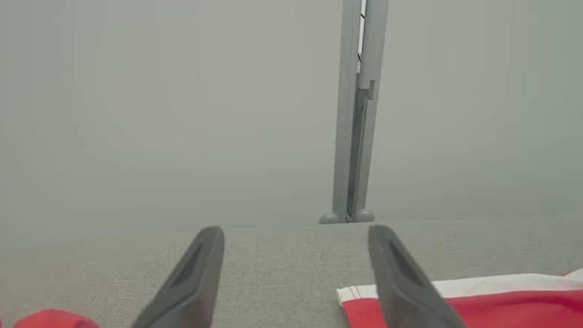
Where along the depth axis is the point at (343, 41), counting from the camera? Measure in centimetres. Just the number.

63.9

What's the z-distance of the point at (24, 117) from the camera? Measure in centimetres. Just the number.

64.2

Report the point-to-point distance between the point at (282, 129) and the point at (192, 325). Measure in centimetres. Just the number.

61.3

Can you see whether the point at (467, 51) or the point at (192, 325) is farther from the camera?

point at (467, 51)

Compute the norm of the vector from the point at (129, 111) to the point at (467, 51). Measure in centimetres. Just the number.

60.2

